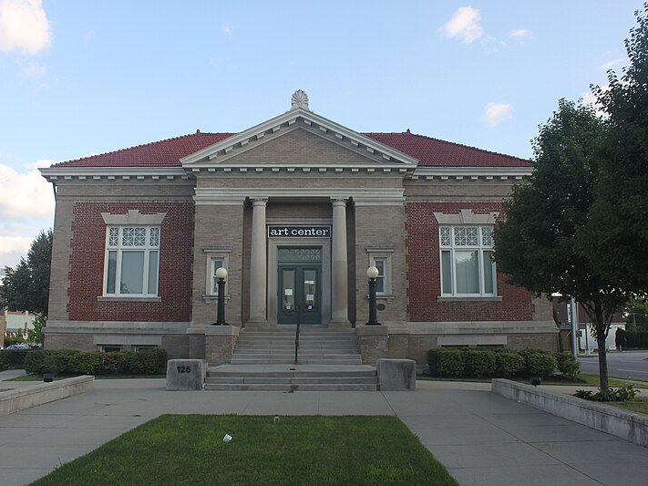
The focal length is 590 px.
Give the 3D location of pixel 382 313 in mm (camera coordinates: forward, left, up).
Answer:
(21844, -2167, -2612)

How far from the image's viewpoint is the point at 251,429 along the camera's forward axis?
952 centimetres

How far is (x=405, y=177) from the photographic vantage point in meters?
23.3

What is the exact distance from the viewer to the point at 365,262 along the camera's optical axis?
22.2m

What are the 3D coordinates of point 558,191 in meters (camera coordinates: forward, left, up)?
(13.51, -5.36, 1.19)

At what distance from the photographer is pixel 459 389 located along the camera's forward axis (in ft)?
52.8

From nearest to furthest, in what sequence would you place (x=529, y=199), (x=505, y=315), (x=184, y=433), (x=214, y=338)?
(x=184, y=433), (x=529, y=199), (x=214, y=338), (x=505, y=315)

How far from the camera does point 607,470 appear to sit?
7.17m

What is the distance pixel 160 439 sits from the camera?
862cm

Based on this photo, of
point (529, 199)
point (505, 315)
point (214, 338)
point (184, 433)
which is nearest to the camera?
point (184, 433)

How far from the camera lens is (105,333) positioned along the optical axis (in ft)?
74.1

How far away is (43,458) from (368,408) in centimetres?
656

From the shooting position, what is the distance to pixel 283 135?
74.7ft

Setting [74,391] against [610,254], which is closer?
[610,254]

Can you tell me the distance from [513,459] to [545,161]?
319 inches

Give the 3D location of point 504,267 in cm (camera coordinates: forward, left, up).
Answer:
(1511, -462, -63)

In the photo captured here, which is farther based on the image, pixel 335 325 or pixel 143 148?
pixel 143 148

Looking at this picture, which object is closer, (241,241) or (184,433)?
(184,433)

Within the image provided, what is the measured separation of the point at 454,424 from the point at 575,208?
587cm

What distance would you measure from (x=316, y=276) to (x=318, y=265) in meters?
0.45

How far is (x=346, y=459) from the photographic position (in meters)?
7.48

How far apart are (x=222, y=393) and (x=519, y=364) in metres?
11.0

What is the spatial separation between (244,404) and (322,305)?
1088 centimetres
